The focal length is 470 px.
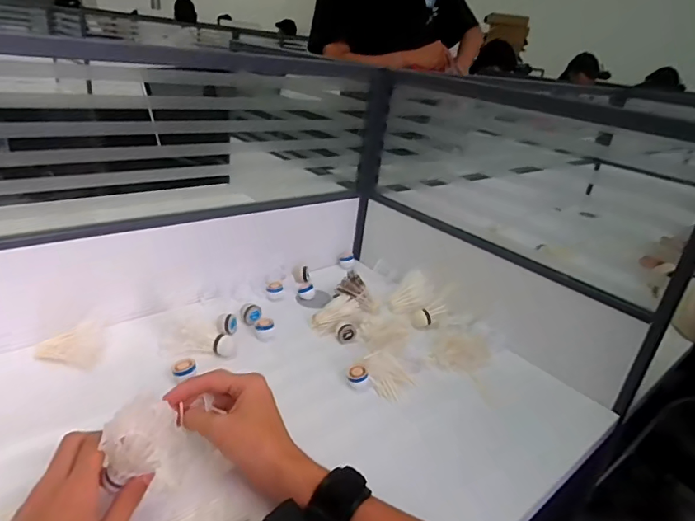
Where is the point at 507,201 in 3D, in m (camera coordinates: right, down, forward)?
(0.215, -0.079, 0.634)

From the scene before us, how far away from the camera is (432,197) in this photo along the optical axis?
2.447 ft

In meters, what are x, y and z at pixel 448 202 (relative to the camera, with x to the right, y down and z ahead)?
(0.154, -0.089, 0.723)

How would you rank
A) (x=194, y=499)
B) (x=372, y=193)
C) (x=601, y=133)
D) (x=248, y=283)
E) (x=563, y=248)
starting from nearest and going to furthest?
(x=194, y=499) < (x=601, y=133) < (x=563, y=248) < (x=248, y=283) < (x=372, y=193)

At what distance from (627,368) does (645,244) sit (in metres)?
0.16

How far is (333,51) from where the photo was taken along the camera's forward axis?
58.39 inches

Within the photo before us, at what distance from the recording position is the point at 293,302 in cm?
74.0

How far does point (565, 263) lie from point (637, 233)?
3.88 inches

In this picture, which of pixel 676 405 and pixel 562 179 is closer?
pixel 562 179

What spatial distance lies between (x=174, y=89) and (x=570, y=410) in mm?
874

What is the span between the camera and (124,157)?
943mm

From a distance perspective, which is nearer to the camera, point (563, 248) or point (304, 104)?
point (563, 248)

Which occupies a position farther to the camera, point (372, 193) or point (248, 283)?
point (372, 193)

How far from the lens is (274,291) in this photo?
0.74 metres

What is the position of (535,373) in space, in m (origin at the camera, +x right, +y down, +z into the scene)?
(0.253, 0.153, 0.637)

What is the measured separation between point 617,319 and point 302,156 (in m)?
0.68

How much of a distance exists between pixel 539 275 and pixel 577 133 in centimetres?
18.6

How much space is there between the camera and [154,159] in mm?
963

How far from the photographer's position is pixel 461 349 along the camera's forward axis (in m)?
0.64

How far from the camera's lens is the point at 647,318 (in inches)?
21.30

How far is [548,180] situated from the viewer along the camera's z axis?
22.29 inches

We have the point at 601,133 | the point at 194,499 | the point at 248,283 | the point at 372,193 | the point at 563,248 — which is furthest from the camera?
the point at 372,193

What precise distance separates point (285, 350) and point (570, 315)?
37.9 cm
